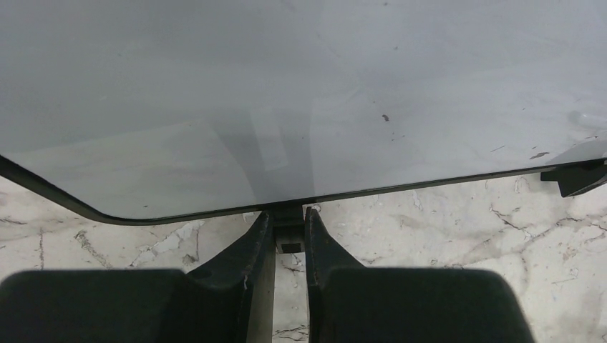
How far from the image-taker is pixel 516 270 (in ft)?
0.628

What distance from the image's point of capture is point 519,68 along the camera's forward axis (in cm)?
7.0

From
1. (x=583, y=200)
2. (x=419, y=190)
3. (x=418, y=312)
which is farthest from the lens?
(x=583, y=200)

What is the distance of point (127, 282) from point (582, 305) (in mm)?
278

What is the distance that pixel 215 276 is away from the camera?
69 millimetres

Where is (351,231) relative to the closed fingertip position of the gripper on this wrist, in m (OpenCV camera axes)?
(0.032, 0.012, 0.018)

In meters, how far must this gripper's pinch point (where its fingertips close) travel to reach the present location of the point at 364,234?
0.046

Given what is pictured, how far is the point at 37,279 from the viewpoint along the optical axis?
0.034m

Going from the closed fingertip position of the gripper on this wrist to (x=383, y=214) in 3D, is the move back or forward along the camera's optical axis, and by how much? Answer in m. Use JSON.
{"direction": "forward", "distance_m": 0.020}

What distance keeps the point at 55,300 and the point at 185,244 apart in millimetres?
127

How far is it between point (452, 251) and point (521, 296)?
2.48 inches

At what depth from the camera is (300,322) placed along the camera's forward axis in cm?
17.1

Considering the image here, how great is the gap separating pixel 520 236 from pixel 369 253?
3.82 inches

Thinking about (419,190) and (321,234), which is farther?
(419,190)

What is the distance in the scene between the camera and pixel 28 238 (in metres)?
0.140

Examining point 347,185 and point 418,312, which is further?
point 347,185

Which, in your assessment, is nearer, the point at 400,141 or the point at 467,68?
the point at 467,68

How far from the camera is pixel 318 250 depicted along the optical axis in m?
0.090

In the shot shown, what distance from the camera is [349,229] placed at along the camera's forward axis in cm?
16.7

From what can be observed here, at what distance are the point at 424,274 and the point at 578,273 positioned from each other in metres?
0.240

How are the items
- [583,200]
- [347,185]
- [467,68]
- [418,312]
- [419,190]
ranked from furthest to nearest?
[583,200] → [419,190] → [347,185] → [467,68] → [418,312]

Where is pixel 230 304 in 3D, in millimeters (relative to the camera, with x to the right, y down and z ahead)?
(-12, 21, 49)

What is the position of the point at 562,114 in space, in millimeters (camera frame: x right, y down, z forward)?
(80, -19, 96)

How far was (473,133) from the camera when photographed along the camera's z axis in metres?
0.097

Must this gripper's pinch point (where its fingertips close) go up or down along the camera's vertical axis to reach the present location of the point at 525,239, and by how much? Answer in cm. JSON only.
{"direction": "down", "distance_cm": 2.1}

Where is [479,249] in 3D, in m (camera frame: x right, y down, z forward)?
(0.104, 0.045, 0.184)
